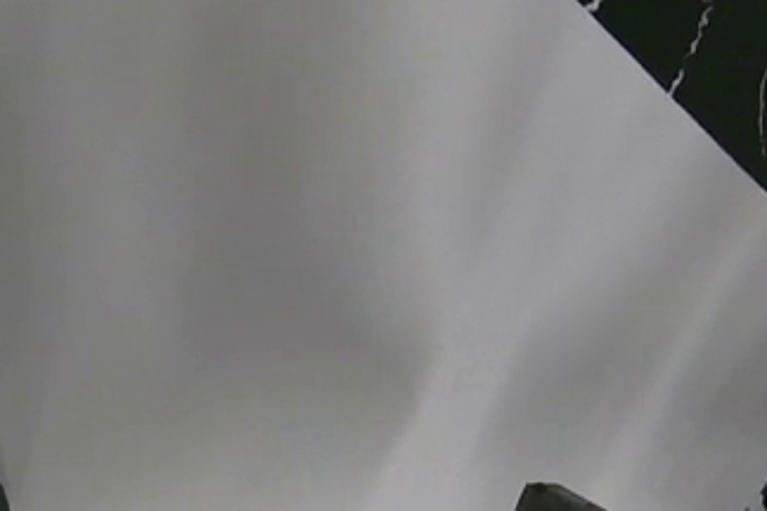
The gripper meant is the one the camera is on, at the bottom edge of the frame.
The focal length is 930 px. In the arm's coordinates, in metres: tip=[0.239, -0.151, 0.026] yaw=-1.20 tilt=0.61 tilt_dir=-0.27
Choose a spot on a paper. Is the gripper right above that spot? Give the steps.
Paper: at (159, 166)
Spot straight below the gripper: (215, 460)
Offset right in the picture: about -0.009 m
Offset up in the picture: about 0.052 m
Picture right, in the arm's axes = (cos(yaw), sin(yaw)) = (cos(-1.20), sin(-1.20)) = (0.362, -0.932)
Picture up, in the arm's axes = (-sin(yaw), cos(yaw)) = (0.932, 0.362)
Move = offset right * picture right + offset up * picture up = -0.009 * (0.362, -0.932) + 0.052 * (0.932, 0.362) = (0.045, 0.027) m
Target = tip + move = (0.239, -0.151) + (0.045, 0.027) = (0.284, -0.124) m
Length of the move = sqrt(0.045^2 + 0.027^2) = 0.052 m
Lined up (within 0.02 m)? 0.052 >= 0.02, so no
